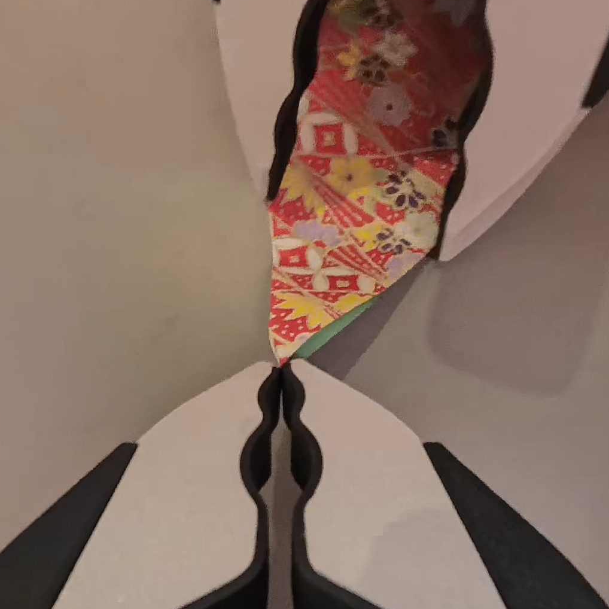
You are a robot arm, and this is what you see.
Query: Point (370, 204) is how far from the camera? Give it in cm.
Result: 17.8 cm
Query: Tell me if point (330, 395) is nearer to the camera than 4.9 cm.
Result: no
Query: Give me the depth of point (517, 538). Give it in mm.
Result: 70 mm
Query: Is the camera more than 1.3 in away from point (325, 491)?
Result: yes
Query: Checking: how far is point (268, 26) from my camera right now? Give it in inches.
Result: 5.4 in
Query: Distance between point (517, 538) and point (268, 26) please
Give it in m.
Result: 0.130 m
